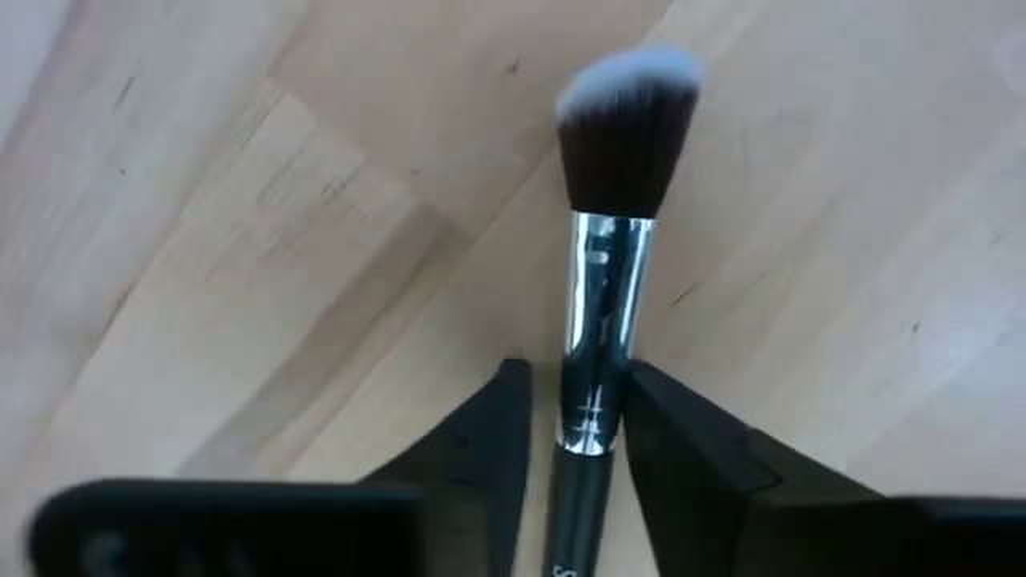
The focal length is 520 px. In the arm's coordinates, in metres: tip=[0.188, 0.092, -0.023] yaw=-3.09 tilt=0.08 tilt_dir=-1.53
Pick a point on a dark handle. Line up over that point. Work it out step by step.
Dark handle: pixel (579, 505)
Where the gripper would land: (565, 384)
Offset right in the image ~ 0.001 m
Offset up in the image ~ -0.017 m
Image right, in the arm's axes = (cos(yaw), sin(yaw)) = (cos(-3.09), sin(-3.09)) = (-0.999, -0.052)
Image up, in the arm's axes = (-sin(yaw), cos(yaw)) = (0.052, -0.999)
Move = offset right * image right + offset up * image up = 0.001 * (-0.999, -0.052) + (-0.017) * (0.052, -0.999) = (-0.002, 0.017) m
New position = tip + move = (0.188, 0.092) + (-0.002, 0.017) = (0.186, 0.109) m
Length of the move = sqrt((-0.002)**2 + 0.017**2) = 0.017 m
Lined up already (within 0.02 m)? 0.017 < 0.02, so yes
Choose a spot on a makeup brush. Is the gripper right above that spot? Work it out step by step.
Makeup brush: pixel (606, 274)
Where the gripper would land: (565, 384)
Offset right in the image ~ 0.004 m
Offset up in the image ~ 0.028 m
Image right, in the arm's axes = (cos(yaw), sin(yaw)) = (cos(-3.09), sin(-3.09)) = (-0.999, -0.052)
Image up, in the arm's axes = (-sin(yaw), cos(yaw)) = (0.052, -0.999)
Move = offset right * image right + offset up * image up = 0.004 * (-0.999, -0.052) + 0.028 * (0.052, -0.999) = (-0.003, -0.028) m
New position = tip + move = (0.188, 0.092) + (-0.003, -0.028) = (0.185, 0.064) m
Length of the move = sqrt((-0.003)**2 + (-0.028)**2) = 0.028 m
Lined up (within 0.02 m)? 0.028 >= 0.02, so no
